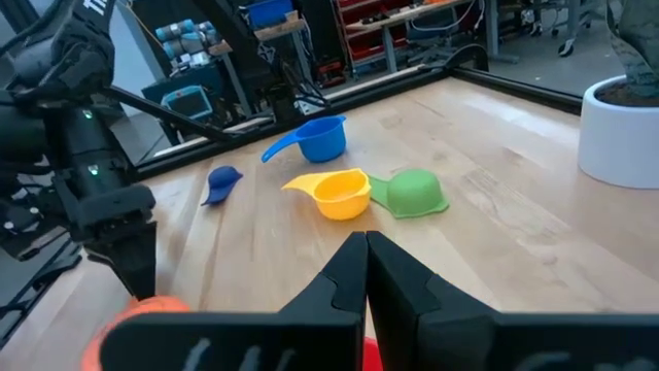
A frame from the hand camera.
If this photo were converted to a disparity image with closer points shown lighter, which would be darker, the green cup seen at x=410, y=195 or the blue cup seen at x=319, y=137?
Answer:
the blue cup
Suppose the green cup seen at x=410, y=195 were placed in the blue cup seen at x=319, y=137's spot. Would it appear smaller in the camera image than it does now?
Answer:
yes
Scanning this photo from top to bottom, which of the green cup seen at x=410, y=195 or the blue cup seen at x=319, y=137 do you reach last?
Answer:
the green cup
